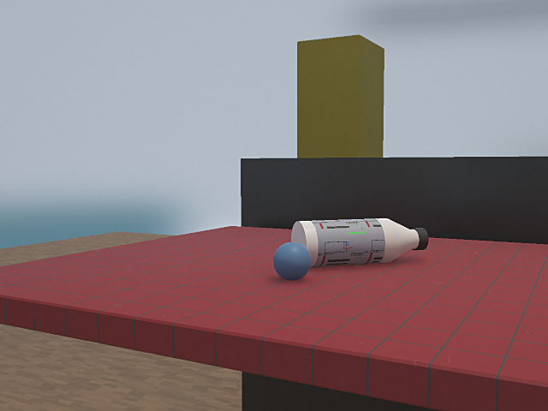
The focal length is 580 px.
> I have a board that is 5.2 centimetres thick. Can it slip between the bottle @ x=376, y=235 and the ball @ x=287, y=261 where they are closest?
no
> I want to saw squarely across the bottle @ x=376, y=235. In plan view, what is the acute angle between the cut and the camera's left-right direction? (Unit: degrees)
73
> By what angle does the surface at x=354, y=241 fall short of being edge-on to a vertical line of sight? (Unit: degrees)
9
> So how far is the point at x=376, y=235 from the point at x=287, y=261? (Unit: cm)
15.4
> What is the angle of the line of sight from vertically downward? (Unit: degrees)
86
